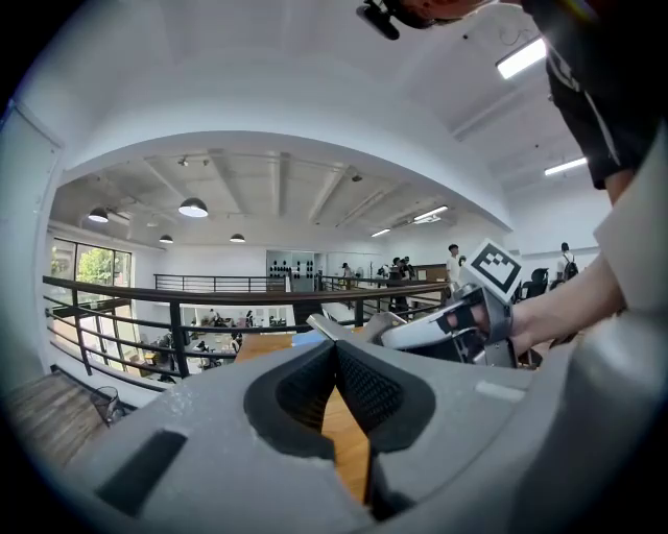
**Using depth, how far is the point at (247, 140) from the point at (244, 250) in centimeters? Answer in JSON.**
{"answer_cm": 546.6}

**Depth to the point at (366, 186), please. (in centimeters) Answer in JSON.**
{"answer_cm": 431.0}

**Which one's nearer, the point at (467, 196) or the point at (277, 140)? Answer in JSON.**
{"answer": "point at (277, 140)"}

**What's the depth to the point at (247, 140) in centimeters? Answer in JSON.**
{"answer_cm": 96.6}

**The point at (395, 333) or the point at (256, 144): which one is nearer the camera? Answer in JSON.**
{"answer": "point at (395, 333)"}

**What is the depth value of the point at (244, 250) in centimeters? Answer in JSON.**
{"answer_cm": 563.1}

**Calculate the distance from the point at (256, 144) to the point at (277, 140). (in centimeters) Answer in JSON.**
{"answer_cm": 18.3}

